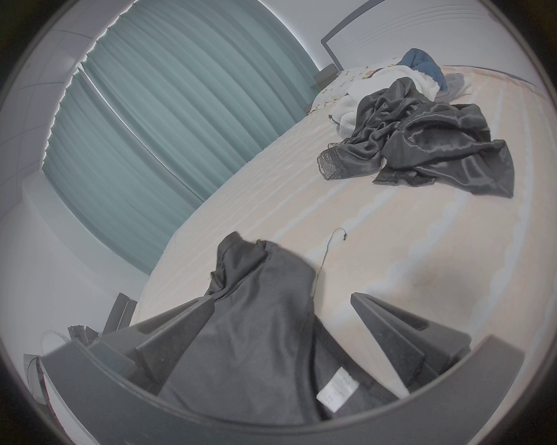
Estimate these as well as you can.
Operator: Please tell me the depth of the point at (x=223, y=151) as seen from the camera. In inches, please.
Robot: The camera is 50 inches from the point at (x=223, y=151).
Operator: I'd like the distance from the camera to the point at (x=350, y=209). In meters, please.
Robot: The depth is 0.18 meters.
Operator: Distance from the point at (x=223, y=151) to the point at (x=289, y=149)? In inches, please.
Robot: Looks like 38 inches.
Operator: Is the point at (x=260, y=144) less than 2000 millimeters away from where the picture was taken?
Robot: Yep.
